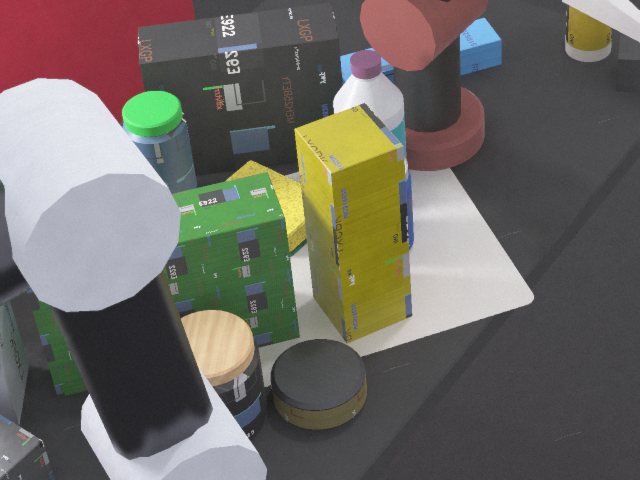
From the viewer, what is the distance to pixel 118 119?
216.0 centimetres

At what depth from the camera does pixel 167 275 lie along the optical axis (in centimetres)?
135.2

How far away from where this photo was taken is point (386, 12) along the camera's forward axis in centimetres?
150.1

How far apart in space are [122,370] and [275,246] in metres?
0.327

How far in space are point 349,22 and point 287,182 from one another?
32.5cm

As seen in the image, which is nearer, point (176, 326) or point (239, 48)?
point (176, 326)

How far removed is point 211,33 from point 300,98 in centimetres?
11.2

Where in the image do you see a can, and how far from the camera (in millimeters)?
(319,384), 1358 millimeters

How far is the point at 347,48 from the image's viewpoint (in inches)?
70.05

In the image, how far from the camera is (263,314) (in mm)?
1415

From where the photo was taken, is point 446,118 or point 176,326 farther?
point 446,118

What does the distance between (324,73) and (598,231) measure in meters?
1.300

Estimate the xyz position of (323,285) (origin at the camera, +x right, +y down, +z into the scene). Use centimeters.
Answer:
(0.3, 4.2, 143.9)

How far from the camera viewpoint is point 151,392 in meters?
1.085

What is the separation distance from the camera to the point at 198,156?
1615 mm

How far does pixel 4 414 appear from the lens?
1385 millimetres

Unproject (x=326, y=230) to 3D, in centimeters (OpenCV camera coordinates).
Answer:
(0.6, -0.8, 136.6)

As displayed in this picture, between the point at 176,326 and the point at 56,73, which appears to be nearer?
the point at 176,326
